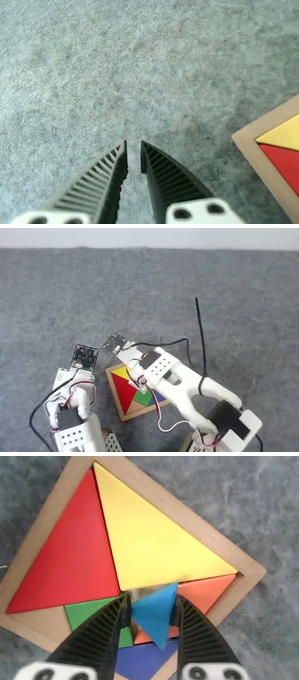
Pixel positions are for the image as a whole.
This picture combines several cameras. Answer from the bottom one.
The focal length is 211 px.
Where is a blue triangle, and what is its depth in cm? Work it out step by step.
Pixel: (151, 617)
Endpoints: (131, 608), (170, 616)
Apparent size = sqrt((170 - 131)**2 + (616 - 608)**2) = 40 px
Actual size ~ 2.3 cm
Depth = focal length * actual size / apparent size = 211 * 2.3 / 40 = 12.1 cm
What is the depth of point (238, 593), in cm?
13.5
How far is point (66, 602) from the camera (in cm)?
13.4
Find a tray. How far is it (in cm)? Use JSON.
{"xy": [250, 570], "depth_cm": 13.0}
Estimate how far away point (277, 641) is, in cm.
15.0
